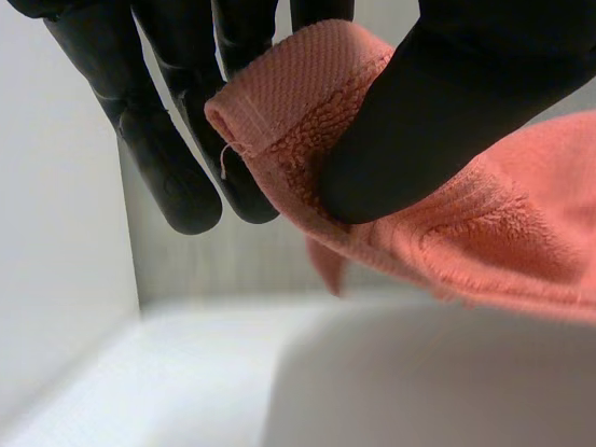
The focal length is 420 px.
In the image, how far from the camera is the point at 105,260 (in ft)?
1.792

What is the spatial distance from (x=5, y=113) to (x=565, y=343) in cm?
60.1

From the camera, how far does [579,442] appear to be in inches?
12.02

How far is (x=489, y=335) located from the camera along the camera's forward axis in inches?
18.23

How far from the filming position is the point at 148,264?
0.636m

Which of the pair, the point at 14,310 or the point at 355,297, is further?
the point at 355,297

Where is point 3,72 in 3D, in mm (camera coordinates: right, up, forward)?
(-275, 141, 399)

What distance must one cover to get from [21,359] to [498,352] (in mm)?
465

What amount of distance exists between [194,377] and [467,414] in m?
0.261

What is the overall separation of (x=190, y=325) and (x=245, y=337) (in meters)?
0.088

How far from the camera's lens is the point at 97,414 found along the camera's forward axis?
38.3 centimetres

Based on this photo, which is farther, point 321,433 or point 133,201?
point 133,201

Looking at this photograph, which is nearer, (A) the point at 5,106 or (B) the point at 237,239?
(A) the point at 5,106

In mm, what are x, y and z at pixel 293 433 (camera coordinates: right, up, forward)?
(-3, -172, 342)

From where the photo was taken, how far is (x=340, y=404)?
372 mm

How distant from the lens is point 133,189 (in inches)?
24.30

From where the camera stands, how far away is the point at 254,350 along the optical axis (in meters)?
0.479
